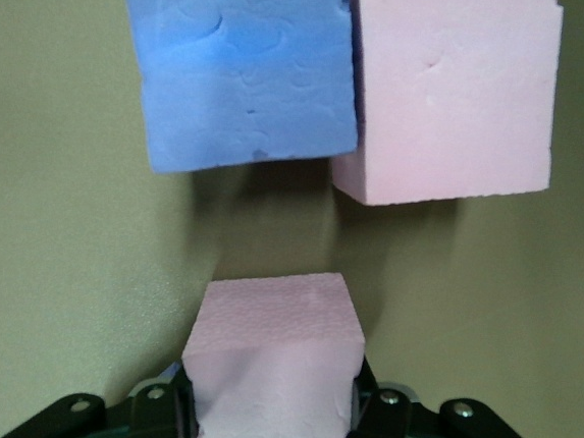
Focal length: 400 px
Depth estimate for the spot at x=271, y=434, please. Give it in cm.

13 centimetres

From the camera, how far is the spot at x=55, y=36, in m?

0.16 metres

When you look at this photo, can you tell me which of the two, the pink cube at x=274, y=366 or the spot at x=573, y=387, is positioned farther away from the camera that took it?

the spot at x=573, y=387

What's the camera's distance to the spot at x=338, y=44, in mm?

110 millimetres

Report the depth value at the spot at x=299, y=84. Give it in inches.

4 inches

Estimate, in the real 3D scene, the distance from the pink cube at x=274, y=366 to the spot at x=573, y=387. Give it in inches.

7 inches

